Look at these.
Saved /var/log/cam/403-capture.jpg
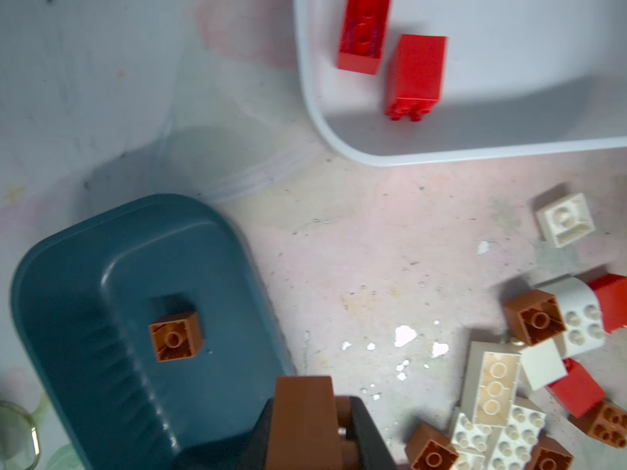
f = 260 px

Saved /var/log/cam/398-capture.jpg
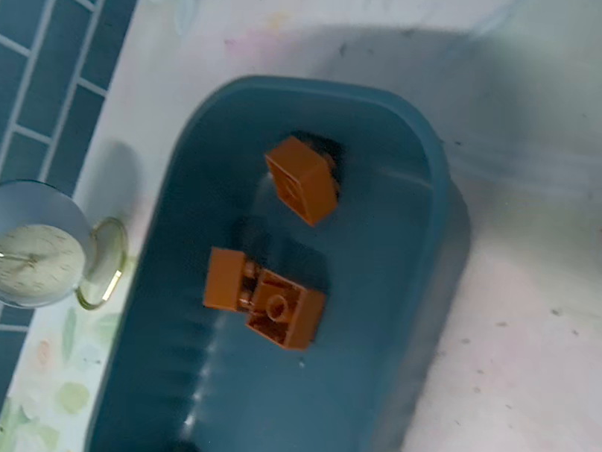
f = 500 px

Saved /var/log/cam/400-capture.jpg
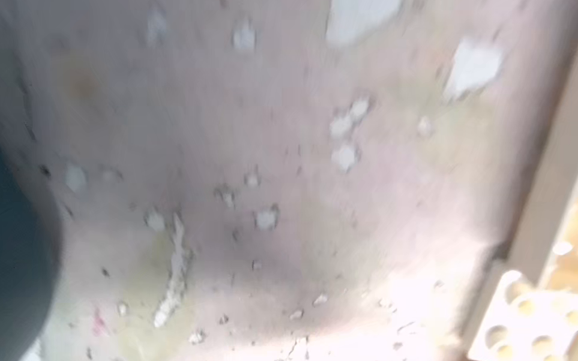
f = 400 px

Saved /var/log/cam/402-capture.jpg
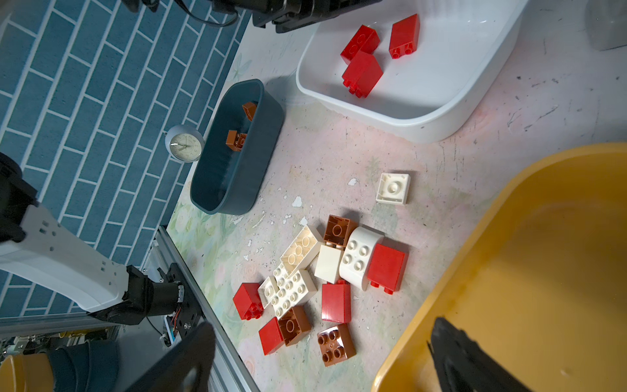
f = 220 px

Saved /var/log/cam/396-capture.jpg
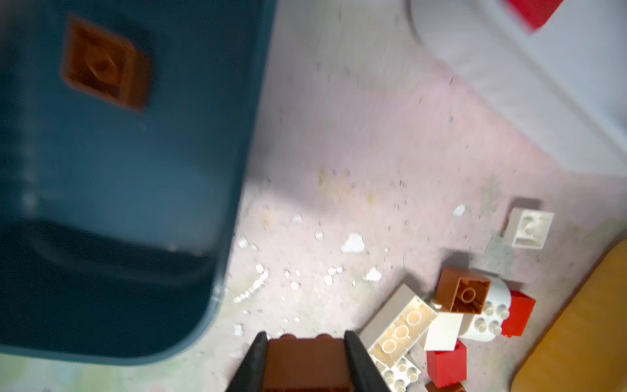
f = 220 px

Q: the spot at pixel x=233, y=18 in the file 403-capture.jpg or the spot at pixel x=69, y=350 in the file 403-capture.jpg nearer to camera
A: spot at pixel x=69, y=350 in the file 403-capture.jpg
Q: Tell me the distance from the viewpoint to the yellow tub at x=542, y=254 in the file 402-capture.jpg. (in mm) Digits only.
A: 172
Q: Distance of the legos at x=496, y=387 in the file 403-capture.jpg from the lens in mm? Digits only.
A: 218
